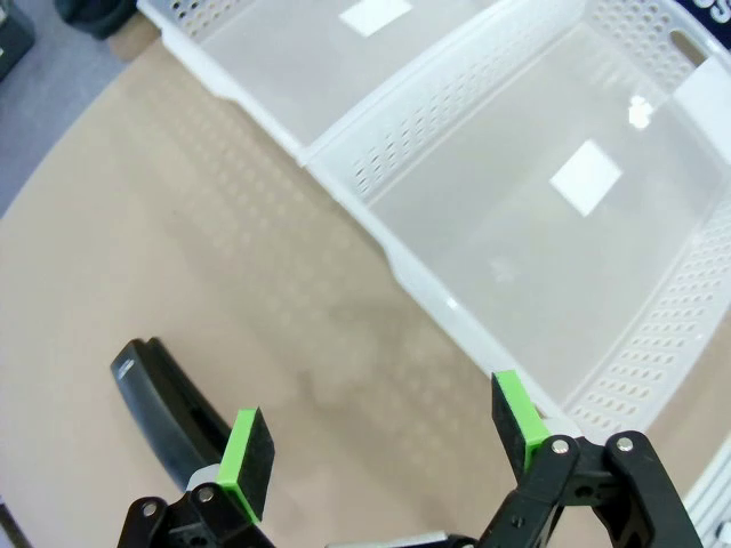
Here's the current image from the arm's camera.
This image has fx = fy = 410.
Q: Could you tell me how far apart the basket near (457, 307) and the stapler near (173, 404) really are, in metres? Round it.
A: Approximately 0.17 metres.
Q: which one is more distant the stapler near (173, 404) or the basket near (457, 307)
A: It would be the stapler.
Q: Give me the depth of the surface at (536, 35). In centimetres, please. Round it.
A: The depth is 26 centimetres.
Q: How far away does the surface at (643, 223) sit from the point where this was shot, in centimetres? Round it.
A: It's roughly 25 centimetres from the lens.
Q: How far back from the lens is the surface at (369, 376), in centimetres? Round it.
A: It's about 26 centimetres away.
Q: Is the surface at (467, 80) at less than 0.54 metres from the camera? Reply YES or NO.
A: YES
